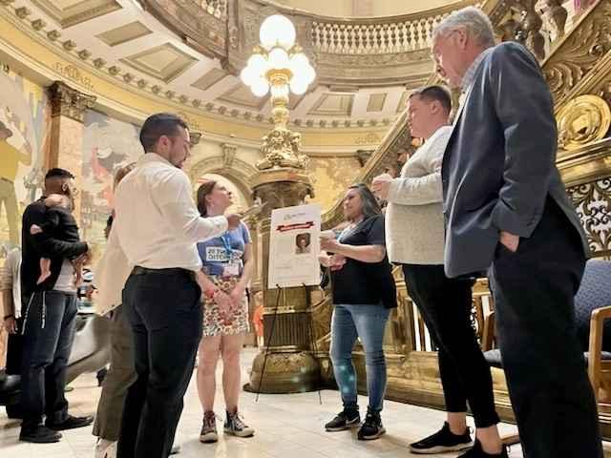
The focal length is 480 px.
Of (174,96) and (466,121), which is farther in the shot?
(174,96)

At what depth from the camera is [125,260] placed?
7.50 feet

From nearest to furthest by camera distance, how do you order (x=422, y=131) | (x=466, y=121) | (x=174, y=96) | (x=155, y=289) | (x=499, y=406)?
(x=466, y=121) → (x=155, y=289) → (x=422, y=131) → (x=499, y=406) → (x=174, y=96)

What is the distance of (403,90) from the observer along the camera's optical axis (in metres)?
13.0

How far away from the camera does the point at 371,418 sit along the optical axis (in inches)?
111

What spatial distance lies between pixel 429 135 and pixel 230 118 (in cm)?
1136

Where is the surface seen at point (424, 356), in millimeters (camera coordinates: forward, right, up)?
(3895, 966, -1036)

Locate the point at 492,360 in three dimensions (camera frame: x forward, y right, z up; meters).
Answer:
(2.20, 0.86, -0.60)

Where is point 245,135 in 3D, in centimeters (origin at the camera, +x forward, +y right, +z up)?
(1341, -167, 261)

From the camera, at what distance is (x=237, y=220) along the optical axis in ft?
7.49

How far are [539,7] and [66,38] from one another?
8.96 meters

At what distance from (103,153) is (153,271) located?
9.41 m

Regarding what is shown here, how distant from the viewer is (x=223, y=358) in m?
3.08

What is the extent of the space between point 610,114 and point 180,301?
2485mm

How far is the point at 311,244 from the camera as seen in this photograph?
359 cm

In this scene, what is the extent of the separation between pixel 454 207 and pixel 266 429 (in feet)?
7.59

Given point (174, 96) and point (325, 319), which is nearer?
point (325, 319)

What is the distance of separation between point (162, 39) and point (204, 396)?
923 cm

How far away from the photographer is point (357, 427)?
3033 millimetres

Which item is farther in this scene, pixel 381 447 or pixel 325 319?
pixel 325 319

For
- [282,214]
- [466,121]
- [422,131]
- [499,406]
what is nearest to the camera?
[466,121]

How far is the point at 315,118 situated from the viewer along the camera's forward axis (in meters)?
14.1

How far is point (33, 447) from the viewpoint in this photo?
2.92 meters
